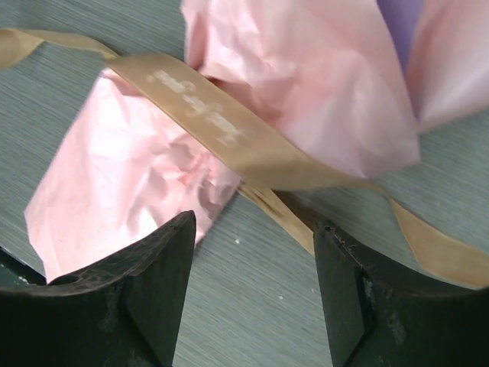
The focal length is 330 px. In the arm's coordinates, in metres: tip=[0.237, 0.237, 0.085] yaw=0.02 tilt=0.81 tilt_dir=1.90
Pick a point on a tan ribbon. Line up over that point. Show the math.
Tan ribbon: at (274, 166)
Spot straight below the gripper: (288, 198)
Offset right in the image: about 0.009 m (measured parallel to the ground, though from here the point appears left of the landing spot)
Offset up in the image: about 0.025 m
Image right, in the arm's axes = (cos(yaw), sin(yaw)) = (cos(0.02), sin(0.02)) = (1.000, 0.020)
Image up, in the arm's axes = (-sin(yaw), cos(yaw)) = (-0.020, 1.000)
Move = offset right * image right + offset up * image up = 0.009 * (1.000, 0.020) + 0.025 * (-0.020, 1.000) = (0.008, 0.025) m
New position = tip + move = (0.237, 0.237) + (0.008, 0.025) = (0.245, 0.262) m
Distance to move = sqrt(0.008^2 + 0.025^2) = 0.026 m
Lined up already (within 0.02 m)? 0.026 >= 0.02, so no
